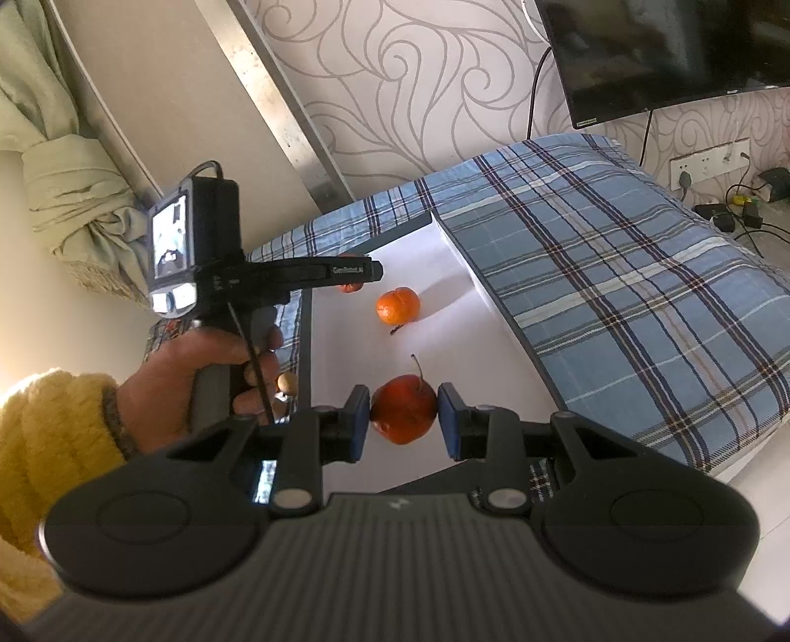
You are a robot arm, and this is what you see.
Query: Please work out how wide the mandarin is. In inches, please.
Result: 1.6 inches
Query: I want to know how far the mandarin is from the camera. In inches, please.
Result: 13.1 inches
